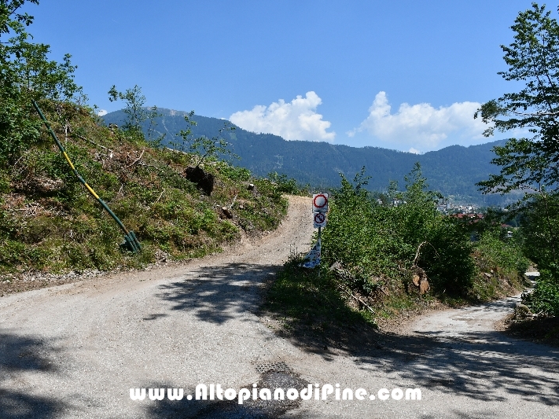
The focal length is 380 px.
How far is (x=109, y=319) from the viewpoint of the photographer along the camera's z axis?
7.31 m

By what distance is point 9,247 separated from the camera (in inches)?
398

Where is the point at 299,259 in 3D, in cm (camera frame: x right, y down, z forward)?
(67, 163, 1258)

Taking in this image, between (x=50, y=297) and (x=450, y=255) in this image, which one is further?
(x=450, y=255)

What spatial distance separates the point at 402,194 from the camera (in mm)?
24827

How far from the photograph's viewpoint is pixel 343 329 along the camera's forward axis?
8.83 m

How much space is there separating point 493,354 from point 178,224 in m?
11.2

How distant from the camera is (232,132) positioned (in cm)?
2362

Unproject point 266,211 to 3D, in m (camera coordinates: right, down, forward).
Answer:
(-0.77, 0.14, 21.81)

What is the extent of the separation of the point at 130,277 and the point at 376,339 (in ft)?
22.8

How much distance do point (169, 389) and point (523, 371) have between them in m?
6.07

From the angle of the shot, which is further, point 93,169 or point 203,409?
point 93,169

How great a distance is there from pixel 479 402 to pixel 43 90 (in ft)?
64.2

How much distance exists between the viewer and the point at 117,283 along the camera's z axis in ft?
33.6

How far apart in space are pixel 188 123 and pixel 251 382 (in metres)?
20.5

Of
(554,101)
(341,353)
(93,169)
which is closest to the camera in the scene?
(341,353)

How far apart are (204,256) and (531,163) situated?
12196mm

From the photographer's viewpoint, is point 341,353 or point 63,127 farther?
point 63,127

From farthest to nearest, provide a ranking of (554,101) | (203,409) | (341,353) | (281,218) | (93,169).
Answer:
(281,218) > (93,169) > (554,101) > (341,353) > (203,409)

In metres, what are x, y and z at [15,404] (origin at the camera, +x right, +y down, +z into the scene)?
(-2.92, 2.16, 4.19)

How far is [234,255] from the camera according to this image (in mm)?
15144

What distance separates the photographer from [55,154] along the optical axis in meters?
14.5

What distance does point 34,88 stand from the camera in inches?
649
